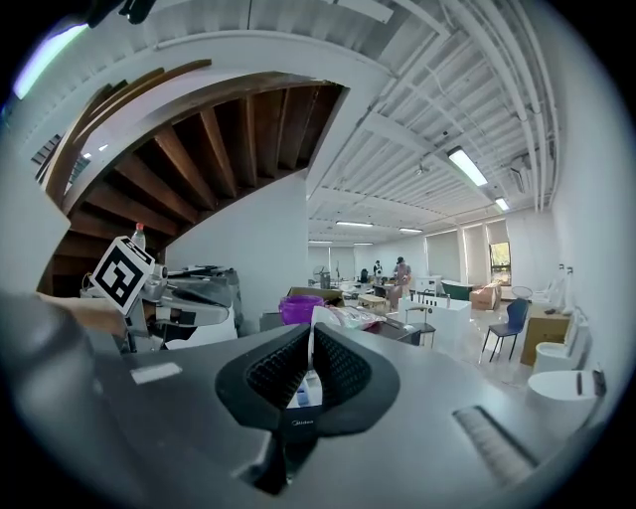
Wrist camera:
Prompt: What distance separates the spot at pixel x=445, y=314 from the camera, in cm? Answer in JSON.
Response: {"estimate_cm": 194.3}

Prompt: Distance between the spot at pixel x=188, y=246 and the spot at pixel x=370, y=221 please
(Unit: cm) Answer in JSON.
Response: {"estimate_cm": 444.7}

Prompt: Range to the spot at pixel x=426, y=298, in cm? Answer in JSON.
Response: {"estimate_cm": 254.6}

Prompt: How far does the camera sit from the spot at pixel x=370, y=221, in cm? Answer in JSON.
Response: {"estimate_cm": 444.6}

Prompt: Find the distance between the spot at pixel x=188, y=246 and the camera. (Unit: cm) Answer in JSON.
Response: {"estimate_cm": 138.8}

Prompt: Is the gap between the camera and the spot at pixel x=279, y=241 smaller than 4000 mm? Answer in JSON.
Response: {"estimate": true}

